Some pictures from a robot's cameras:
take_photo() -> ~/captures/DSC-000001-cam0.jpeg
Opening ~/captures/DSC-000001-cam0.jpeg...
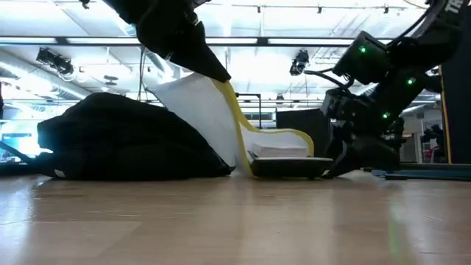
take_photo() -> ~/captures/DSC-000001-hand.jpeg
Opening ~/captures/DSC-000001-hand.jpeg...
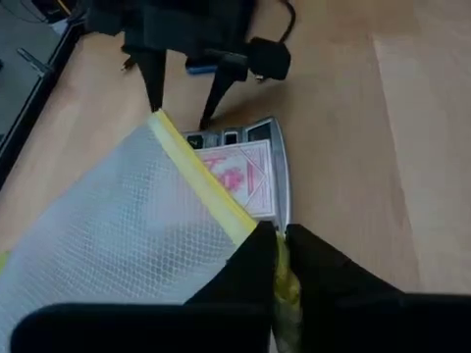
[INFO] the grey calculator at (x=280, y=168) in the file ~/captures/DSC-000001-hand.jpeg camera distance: 275 mm
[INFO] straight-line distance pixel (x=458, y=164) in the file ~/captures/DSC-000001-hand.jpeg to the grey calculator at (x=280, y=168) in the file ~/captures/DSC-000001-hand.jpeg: 136 mm
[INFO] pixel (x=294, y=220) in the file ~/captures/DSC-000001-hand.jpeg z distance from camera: 258 mm
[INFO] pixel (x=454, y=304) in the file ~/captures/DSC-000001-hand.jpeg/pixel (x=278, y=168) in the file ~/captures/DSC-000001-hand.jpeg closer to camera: pixel (x=454, y=304) in the file ~/captures/DSC-000001-hand.jpeg
